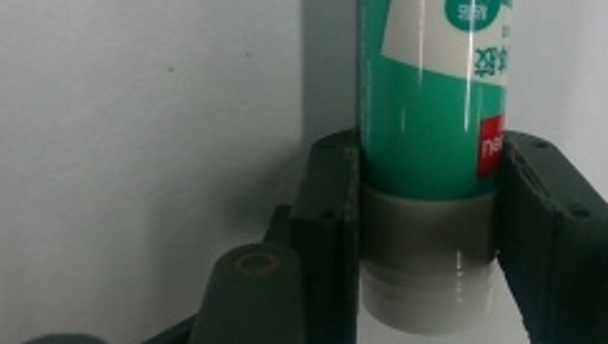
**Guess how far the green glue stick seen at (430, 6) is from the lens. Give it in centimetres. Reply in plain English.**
In this image, the depth of the green glue stick seen at (430, 6) is roughly 6.7 cm.

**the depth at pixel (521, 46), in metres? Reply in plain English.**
The camera is separated from pixel (521, 46) by 0.113 m.

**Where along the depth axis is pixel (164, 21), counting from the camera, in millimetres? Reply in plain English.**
Measured from the camera, pixel (164, 21) is 90 mm away.

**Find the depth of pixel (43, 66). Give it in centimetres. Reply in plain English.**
From where the picture was taken, pixel (43, 66) is about 8.8 cm away.

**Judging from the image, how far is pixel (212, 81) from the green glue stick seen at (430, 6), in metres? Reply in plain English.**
The distance of pixel (212, 81) from the green glue stick seen at (430, 6) is about 0.043 m.

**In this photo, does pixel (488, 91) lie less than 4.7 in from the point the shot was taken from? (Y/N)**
Y

